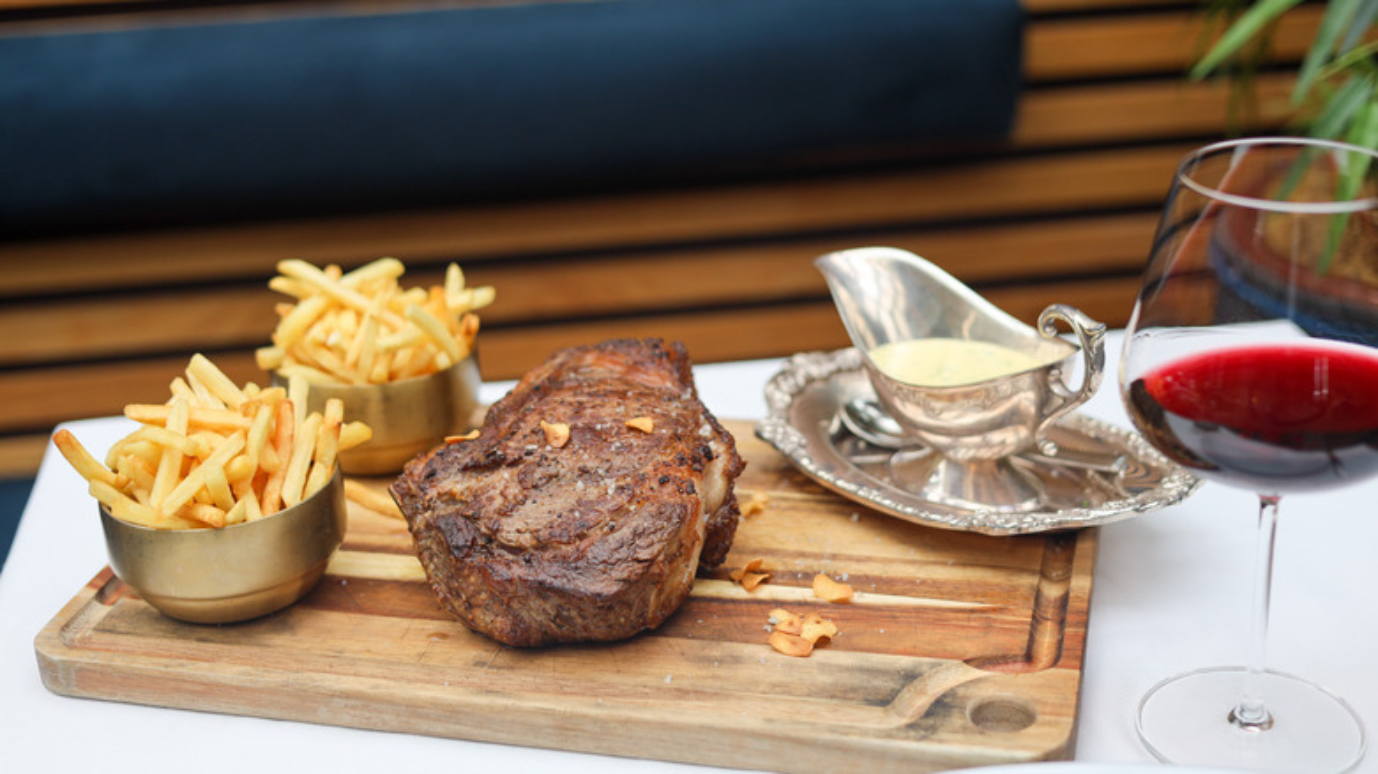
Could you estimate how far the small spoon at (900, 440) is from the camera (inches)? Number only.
37.1
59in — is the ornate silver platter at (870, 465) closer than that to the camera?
yep
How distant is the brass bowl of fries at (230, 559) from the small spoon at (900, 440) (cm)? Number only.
32.9
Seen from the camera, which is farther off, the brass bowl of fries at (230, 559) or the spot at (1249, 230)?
brass bowl of fries at (230, 559)
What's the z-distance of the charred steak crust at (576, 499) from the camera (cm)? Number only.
79.2
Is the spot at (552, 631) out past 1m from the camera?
nope
